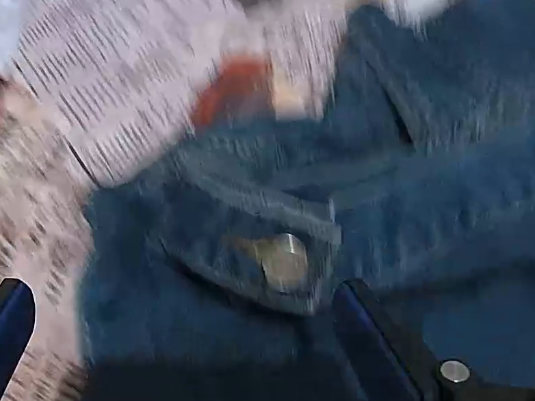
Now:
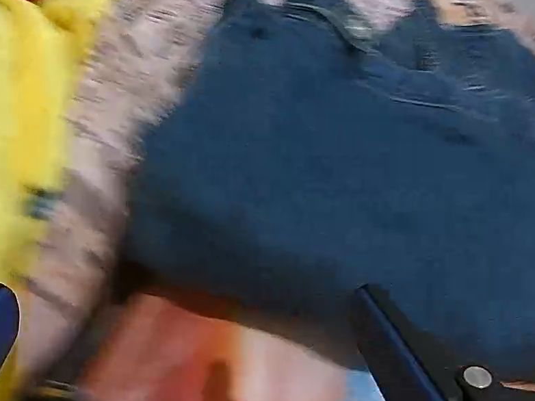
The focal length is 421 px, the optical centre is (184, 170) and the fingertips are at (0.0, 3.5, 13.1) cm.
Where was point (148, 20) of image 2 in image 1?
[22, 248]
